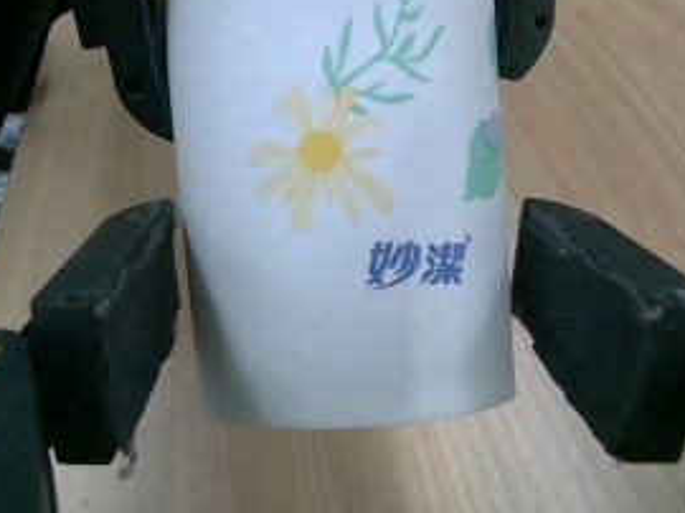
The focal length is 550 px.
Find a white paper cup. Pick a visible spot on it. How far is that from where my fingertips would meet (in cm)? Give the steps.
Where the fingertips would meet: at (344, 240), depth ≈ 11.2 cm
White paper cup: at (333, 29), depth ≈ 8.6 cm
Forward = object depth - fingertip depth = 8.6 - 11.2 = -2.6 cm
Right of the fingertips ≈ -0.4 cm
Down from the fingertips ≈ -3.4 cm
Total distance = √(forward² + right² + down²) = √((-2.6)² + (-0.4)² + (-3.4)²) = 4.3 cm
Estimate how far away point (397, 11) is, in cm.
8.7
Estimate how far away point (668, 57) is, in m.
0.29
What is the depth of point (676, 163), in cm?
24.5
